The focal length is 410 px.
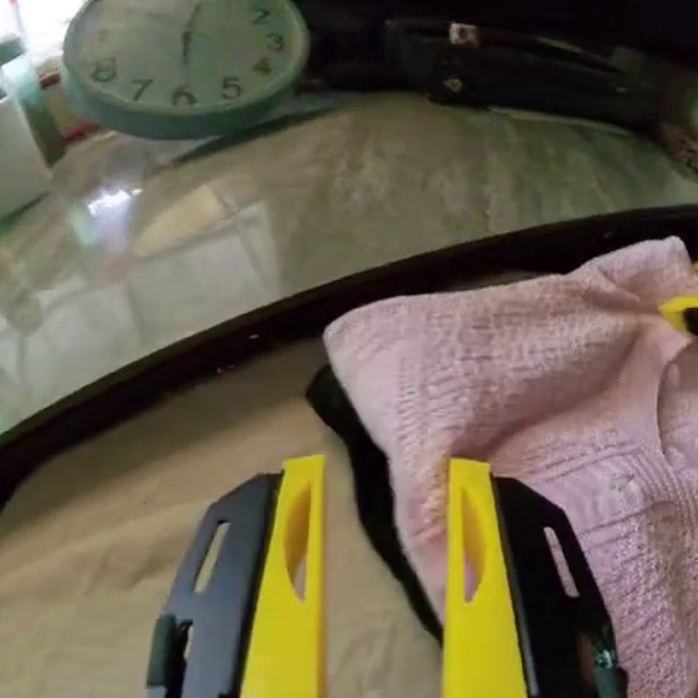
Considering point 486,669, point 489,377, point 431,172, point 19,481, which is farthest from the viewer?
point 431,172

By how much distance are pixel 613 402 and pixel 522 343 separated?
7.1 centimetres

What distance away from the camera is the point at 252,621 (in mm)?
66

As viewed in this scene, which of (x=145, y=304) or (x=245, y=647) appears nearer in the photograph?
(x=245, y=647)

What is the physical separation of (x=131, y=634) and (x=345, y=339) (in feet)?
0.78

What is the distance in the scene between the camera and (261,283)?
0.34 metres

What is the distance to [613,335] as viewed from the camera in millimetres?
221

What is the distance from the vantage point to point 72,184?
518 millimetres

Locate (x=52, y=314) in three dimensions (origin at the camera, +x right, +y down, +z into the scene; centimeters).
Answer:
(-27.8, -4.9, 34.1)

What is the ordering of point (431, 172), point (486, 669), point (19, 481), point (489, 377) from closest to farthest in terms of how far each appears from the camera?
point (486, 669)
point (489, 377)
point (19, 481)
point (431, 172)

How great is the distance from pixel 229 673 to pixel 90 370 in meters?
0.30

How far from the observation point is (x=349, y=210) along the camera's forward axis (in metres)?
0.41

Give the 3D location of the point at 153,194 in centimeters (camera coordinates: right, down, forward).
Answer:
(-23.1, -19.4, 46.2)

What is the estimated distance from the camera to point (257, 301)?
33.1 centimetres

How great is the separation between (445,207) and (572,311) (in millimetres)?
225

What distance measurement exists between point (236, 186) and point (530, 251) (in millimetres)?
318

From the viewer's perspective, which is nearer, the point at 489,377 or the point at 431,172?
the point at 489,377

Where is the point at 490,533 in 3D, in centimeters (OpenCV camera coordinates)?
(3.2, 4.1, 8.4)

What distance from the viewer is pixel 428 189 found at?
0.44 metres

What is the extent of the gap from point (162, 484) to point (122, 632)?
11.1cm

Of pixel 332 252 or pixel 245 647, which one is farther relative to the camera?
pixel 332 252

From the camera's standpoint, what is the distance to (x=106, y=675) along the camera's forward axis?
189mm

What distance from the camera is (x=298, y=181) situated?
0.46 m
